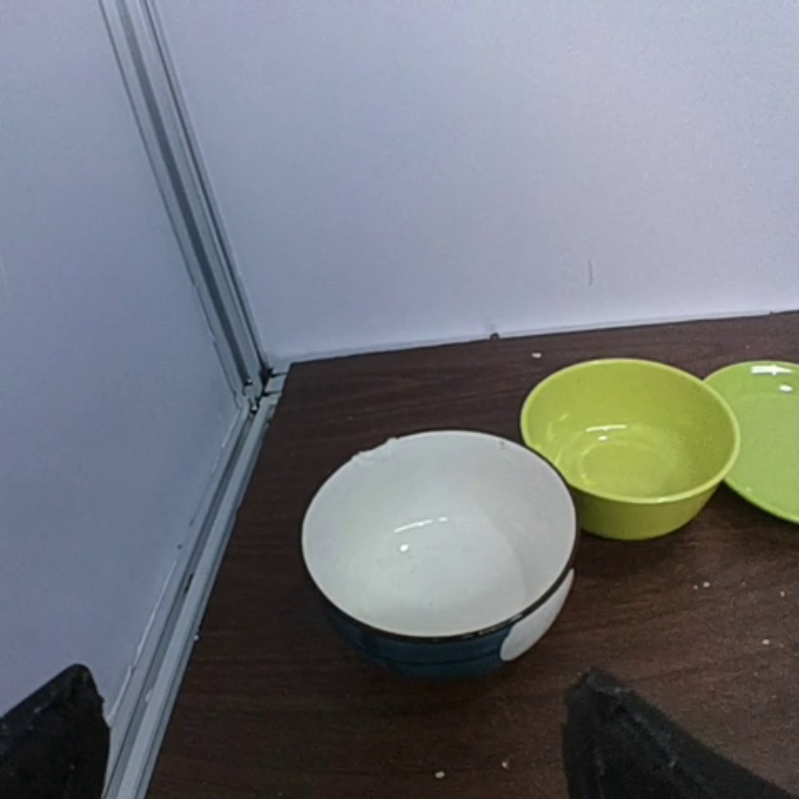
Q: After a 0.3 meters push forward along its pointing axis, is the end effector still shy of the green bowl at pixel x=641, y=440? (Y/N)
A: N
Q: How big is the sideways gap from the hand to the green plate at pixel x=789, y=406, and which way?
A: right 0.306 meters
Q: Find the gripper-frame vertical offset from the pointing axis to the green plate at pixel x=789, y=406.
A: down 0.026 meters
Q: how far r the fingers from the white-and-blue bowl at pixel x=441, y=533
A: ~0.172 meters
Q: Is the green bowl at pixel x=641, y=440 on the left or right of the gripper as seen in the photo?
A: right
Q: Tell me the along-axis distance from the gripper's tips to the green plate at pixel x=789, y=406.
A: ~0.205 meters
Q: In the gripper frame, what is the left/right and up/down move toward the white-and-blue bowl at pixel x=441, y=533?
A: right 0.051 meters, then down 0.070 meters
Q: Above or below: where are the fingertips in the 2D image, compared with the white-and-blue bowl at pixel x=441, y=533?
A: below
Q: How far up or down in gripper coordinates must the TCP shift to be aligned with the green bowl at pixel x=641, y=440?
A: down 0.044 meters
